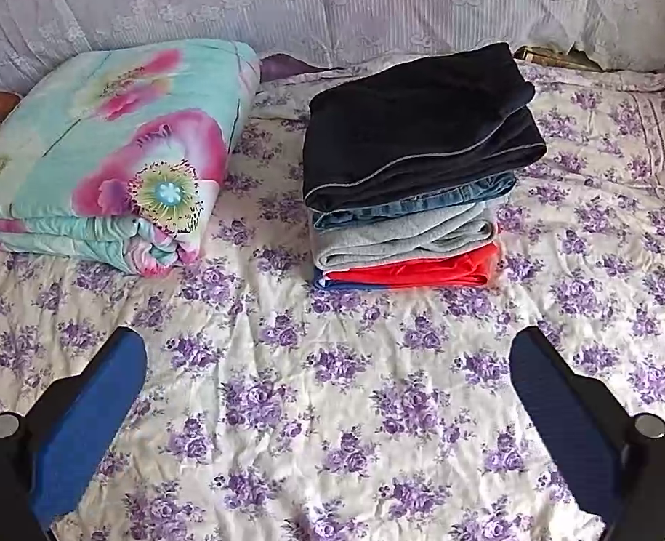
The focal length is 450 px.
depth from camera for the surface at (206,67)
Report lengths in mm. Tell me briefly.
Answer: The distance between the lens and the surface at (206,67) is 632mm.
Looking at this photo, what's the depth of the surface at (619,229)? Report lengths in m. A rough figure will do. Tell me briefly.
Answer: In camera coordinates, the surface at (619,229) has a depth of 0.59m.
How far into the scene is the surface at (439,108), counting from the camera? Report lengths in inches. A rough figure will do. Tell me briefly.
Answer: Along the camera's viewing axis, the surface at (439,108) is 18in out.
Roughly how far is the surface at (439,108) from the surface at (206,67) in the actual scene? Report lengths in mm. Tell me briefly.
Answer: The surface at (206,67) lies at a distance from the surface at (439,108) of about 395mm.
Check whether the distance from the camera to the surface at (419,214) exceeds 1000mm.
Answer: No.
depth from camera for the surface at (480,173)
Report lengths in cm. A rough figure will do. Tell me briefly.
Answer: The range from the camera to the surface at (480,173) is 44cm.
